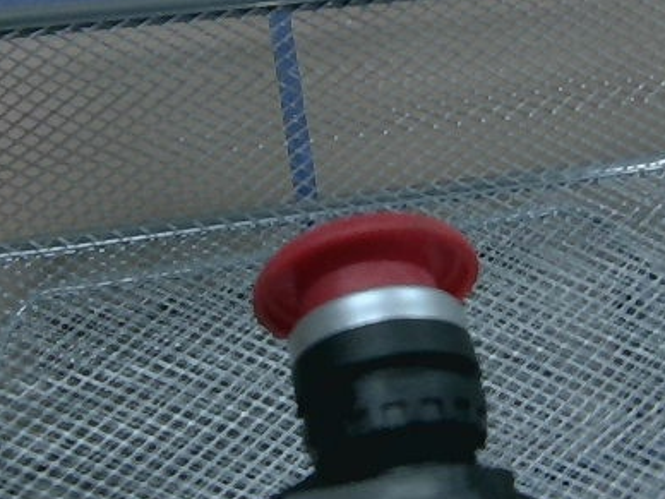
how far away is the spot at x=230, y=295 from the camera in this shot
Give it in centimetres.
33.2 cm.
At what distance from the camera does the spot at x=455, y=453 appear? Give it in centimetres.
13.6 cm.
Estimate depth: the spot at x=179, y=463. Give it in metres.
0.315 m.
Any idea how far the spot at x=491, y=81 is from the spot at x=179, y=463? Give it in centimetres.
21.0 cm.
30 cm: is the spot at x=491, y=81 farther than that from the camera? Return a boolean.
True
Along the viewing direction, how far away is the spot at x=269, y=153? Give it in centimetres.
34.2 cm.
